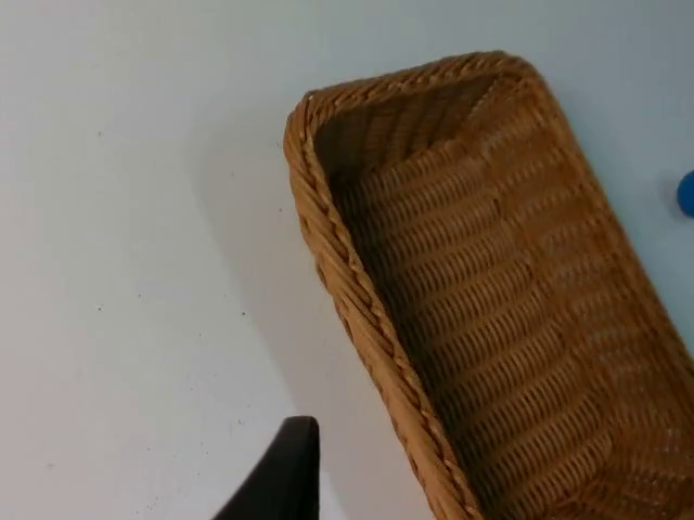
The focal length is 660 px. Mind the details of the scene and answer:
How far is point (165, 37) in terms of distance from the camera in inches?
15.05

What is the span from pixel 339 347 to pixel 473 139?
166 mm

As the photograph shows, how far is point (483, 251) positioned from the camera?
1.372 feet

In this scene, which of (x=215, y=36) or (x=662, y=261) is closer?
(x=215, y=36)

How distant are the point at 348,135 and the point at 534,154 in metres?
0.131

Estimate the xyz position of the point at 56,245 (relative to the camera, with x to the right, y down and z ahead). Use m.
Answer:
(-0.141, -0.013, 0.322)

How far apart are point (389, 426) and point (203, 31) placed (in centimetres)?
25.3

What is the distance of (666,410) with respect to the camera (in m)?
0.393

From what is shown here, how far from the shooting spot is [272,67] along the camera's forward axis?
407 mm

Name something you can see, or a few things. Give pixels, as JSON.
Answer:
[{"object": "ball", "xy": [686, 192]}]

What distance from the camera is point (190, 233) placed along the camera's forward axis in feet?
1.155

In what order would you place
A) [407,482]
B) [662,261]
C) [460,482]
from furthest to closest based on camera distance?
1. [662,261]
2. [407,482]
3. [460,482]

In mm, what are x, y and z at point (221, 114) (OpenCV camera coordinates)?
(-74, -90, 382)

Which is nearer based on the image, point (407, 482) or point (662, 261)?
point (407, 482)

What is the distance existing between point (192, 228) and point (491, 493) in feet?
0.719

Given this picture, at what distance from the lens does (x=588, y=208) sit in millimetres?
398

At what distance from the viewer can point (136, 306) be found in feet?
1.078

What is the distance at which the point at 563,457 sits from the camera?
1.306 feet
